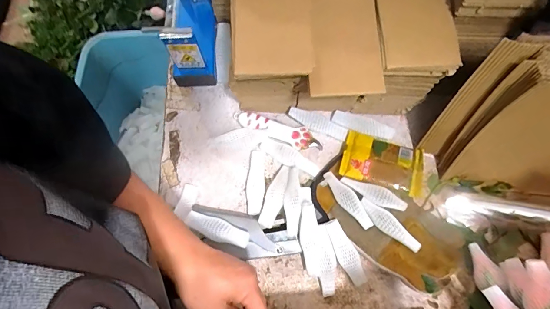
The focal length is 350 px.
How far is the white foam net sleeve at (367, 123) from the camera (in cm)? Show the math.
Edge pixels: (332, 115), (395, 134)
Real size ~ 9.8 cm
Size in the image = sqrt((395 - 332)**2 + (134 - 115)**2) = 66 px
Distance = focal length * real size / size in the image = 350 * 9.8 / 66 = 52.0 cm
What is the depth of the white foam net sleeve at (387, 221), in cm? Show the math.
Edge pixels: (362, 198), (416, 252)
Real size ~ 9.9 cm
Size in the image = sqrt((416 - 362)**2 + (252 - 198)**2) = 76 px
Distance = focal length * real size / size in the image = 350 * 9.9 / 76 = 45.6 cm
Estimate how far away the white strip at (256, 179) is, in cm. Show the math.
Edge pixels: (255, 150), (255, 215)
Real size ~ 9.5 cm
Size in the image = 215 - 150 = 65 px
Distance = focal length * real size / size in the image = 350 * 9.5 / 65 = 51.2 cm
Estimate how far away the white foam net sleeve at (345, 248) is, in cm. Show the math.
Edge pixels: (329, 220), (361, 284)
Real size ~ 9.4 cm
Size in the image = sqrt((361 - 329)**2 + (284 - 220)**2) = 72 px
Distance = focal length * real size / size in the image = 350 * 9.4 / 72 = 45.7 cm
